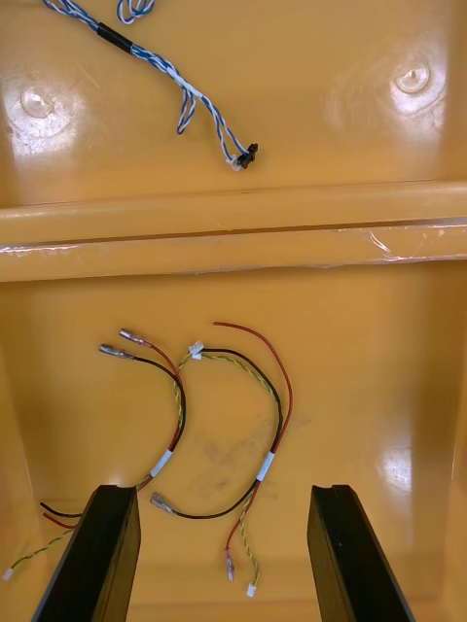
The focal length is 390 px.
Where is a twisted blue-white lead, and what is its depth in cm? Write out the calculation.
Pixel: (126, 12)
Endpoints: (117, 12), (150, 12)
Span in pixels = 150 - 117 = 33 px
Physical span ≈ 1.7 cm
Depth = focal length * physical span / span in pixels = 390 * 1.7 / 33 = 20.1 cm
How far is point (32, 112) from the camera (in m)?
0.21
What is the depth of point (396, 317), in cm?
23.9
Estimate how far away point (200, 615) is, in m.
0.29
